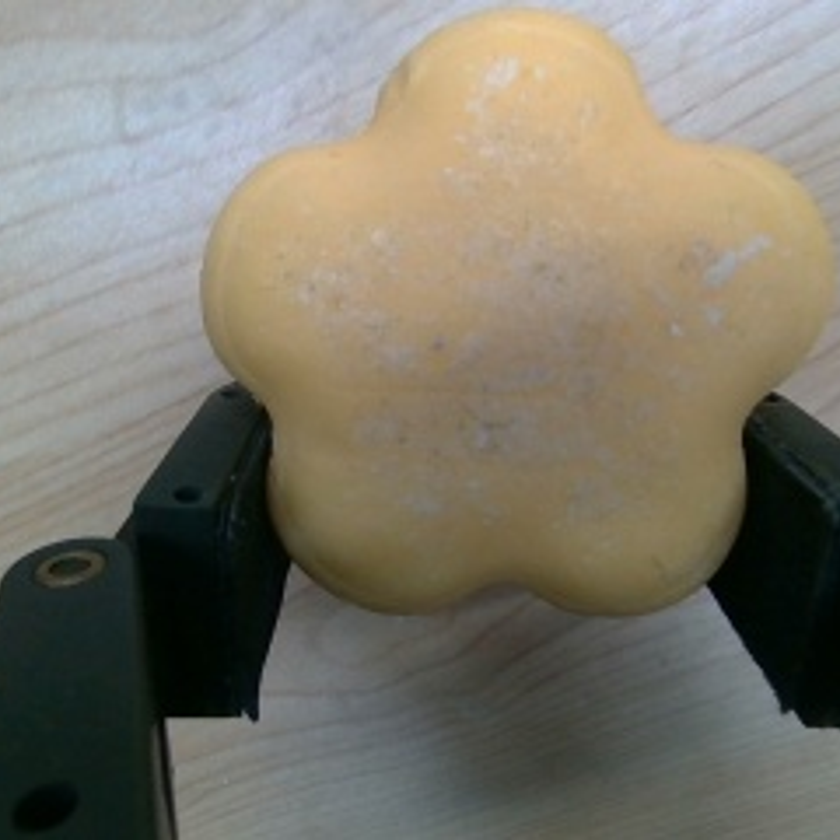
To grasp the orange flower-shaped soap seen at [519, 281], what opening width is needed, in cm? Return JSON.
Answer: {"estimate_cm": 6.2}
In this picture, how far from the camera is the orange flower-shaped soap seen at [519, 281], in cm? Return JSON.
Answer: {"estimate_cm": 7.2}
